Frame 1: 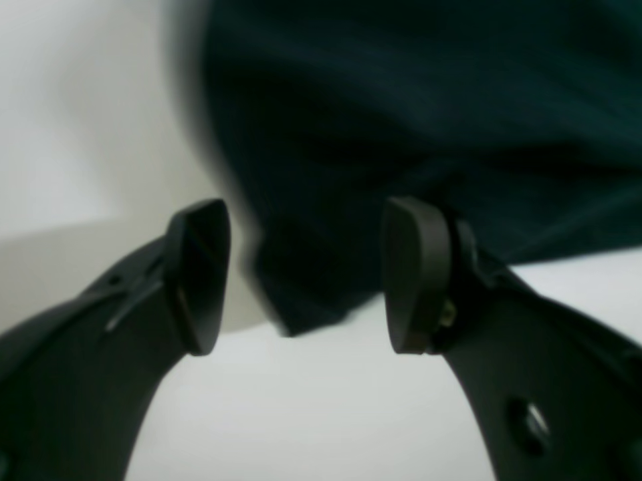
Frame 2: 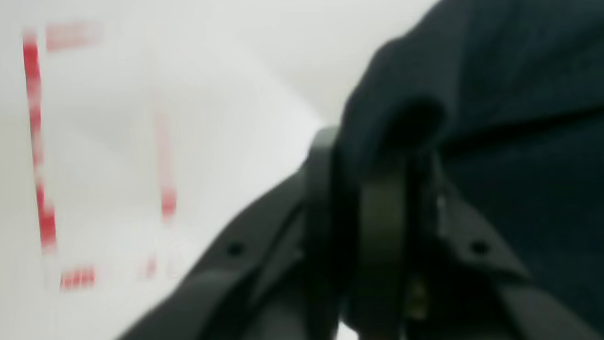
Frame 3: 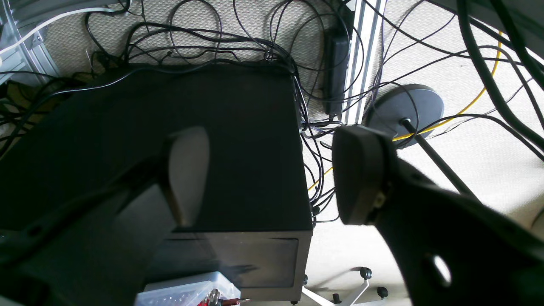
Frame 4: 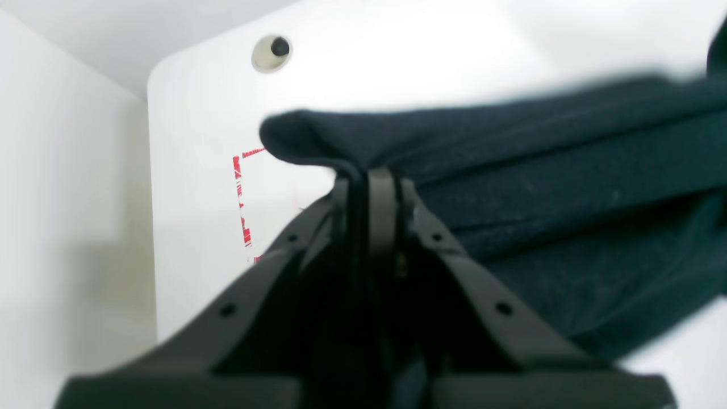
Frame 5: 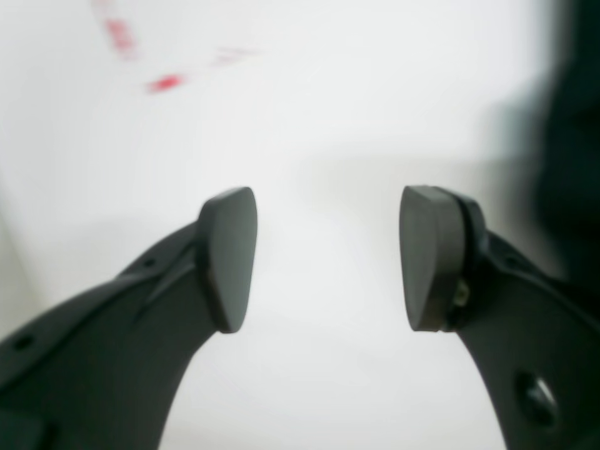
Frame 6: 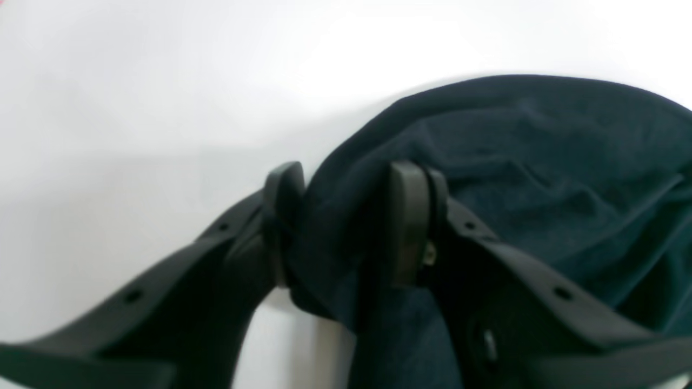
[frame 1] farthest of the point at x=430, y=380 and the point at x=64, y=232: the point at x=430, y=380
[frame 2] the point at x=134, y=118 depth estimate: 378 millimeters
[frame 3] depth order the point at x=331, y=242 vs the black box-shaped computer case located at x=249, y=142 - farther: the point at x=331, y=242
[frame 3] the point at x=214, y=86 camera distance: 499 millimeters
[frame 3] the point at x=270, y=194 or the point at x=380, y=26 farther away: the point at x=380, y=26
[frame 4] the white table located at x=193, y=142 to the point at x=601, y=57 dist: 553 millimeters
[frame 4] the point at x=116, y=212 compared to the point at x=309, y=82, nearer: the point at x=309, y=82
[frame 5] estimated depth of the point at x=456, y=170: 179 millimeters
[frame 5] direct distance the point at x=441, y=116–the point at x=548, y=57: 56 millimeters
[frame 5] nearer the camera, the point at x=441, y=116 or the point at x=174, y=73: the point at x=441, y=116
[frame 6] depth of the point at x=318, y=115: 134 millimeters
